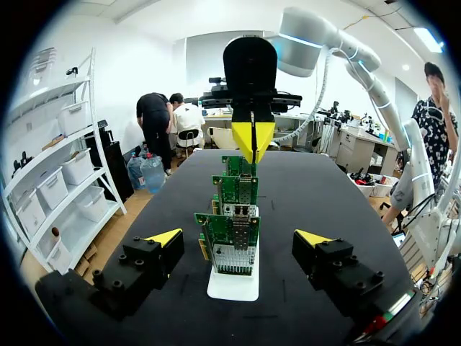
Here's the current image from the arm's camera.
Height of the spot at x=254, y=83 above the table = 10.9 in
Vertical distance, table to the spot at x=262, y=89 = 10.5 in
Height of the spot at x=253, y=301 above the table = 0.0 in
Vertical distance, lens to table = 10.0 in
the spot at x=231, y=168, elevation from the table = 5.0 in
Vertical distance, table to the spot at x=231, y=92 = 10.3 in
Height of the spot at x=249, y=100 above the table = 9.9 in
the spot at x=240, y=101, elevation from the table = 9.8 in
